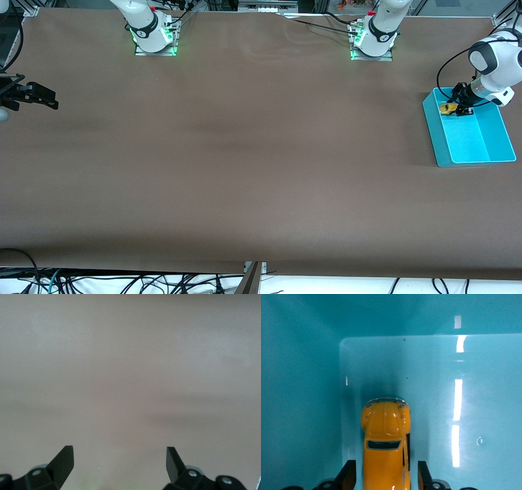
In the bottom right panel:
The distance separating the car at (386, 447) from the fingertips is 35 mm.
